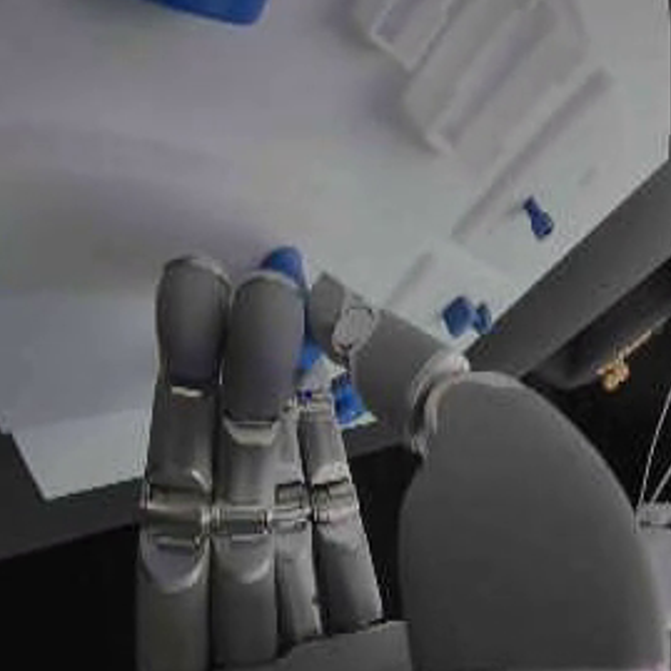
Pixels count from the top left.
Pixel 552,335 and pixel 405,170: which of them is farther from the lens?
pixel 552,335
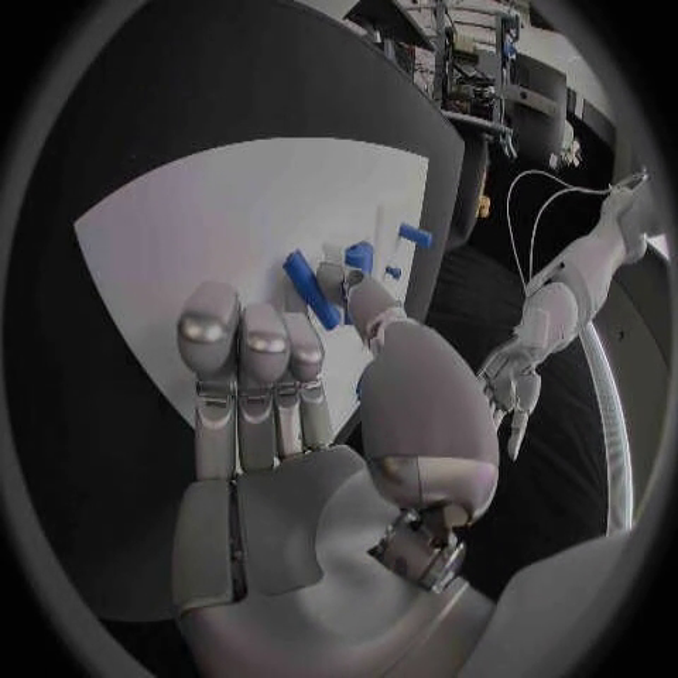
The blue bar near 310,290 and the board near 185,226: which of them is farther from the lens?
the blue bar
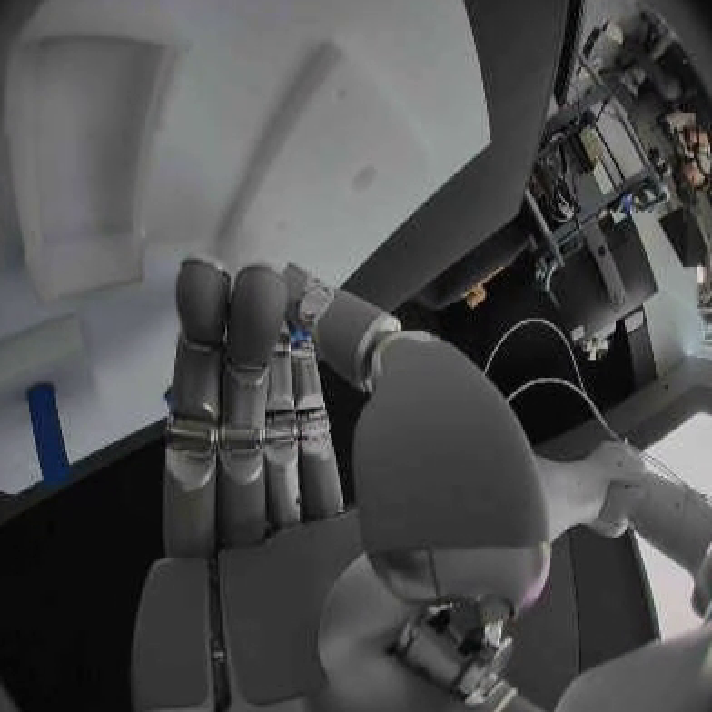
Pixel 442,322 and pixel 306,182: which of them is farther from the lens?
pixel 442,322
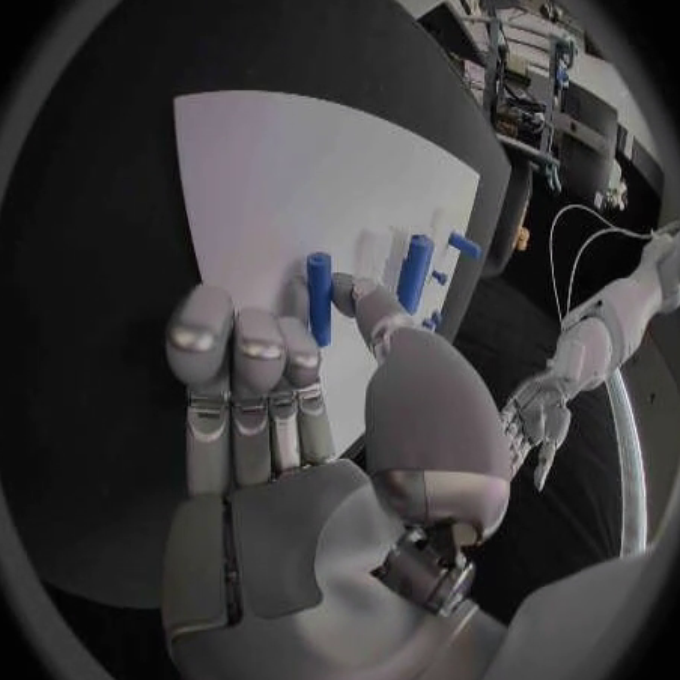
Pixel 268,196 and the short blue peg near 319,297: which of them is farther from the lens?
the short blue peg near 319,297
